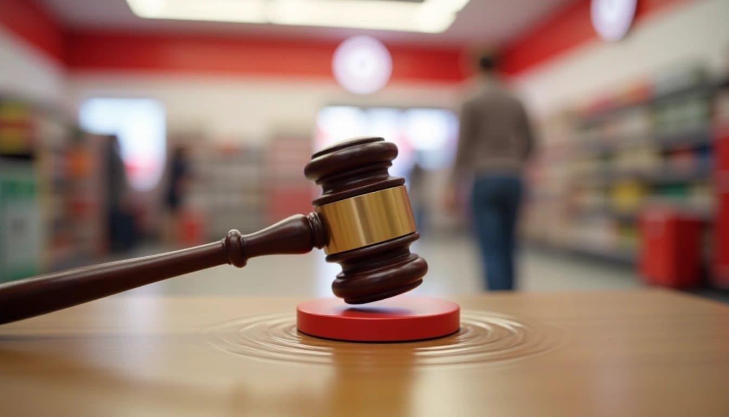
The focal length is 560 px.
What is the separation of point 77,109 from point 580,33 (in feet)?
26.7

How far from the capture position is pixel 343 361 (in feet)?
1.64

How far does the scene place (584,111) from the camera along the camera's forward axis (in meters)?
7.18

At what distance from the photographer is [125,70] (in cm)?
963

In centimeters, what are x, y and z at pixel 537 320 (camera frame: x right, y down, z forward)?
(22, 14, 71)

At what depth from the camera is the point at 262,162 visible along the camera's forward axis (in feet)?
32.8

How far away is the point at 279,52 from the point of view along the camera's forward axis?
9.96 metres

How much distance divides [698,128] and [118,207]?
7019 mm

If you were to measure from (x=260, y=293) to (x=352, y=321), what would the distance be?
401 cm

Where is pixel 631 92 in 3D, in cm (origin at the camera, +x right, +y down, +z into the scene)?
(290, -126, 611)

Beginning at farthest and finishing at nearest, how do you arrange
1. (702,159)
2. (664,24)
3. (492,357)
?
(664,24)
(702,159)
(492,357)

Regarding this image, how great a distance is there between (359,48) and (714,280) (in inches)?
268

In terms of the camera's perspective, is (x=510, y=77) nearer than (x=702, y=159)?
No

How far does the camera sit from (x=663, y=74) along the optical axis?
18.4 feet

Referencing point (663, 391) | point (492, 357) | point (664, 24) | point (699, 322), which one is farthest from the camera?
point (664, 24)

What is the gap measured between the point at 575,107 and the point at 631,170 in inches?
68.9

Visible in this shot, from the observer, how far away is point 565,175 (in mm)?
7668

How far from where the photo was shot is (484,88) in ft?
11.0

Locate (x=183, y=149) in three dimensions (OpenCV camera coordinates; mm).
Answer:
(-2955, -961, 9195)

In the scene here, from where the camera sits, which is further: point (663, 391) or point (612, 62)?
point (612, 62)

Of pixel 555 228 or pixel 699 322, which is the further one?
pixel 555 228

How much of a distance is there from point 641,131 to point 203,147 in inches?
271

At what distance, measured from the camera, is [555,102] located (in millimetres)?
8797
